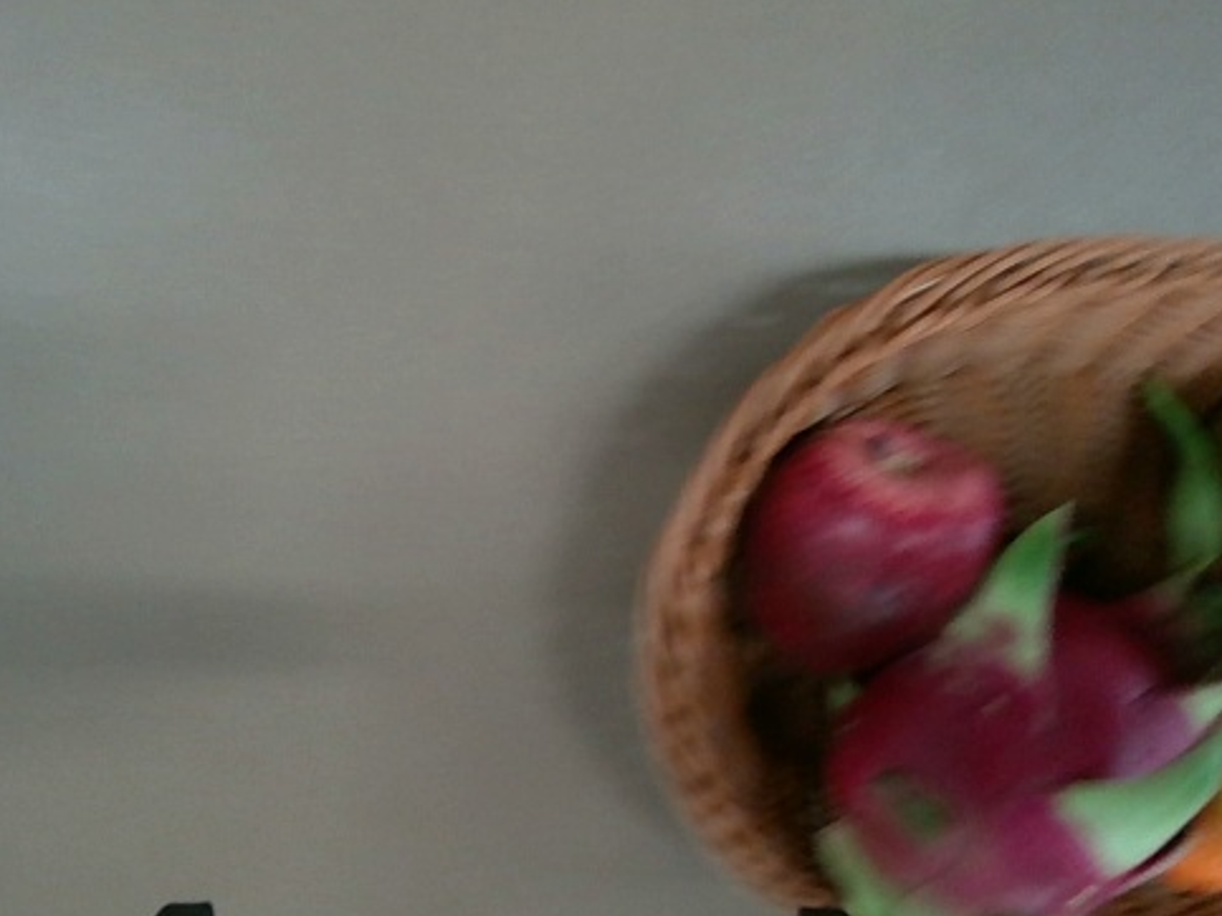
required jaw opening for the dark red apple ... 6.9cm
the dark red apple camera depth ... 28.4cm
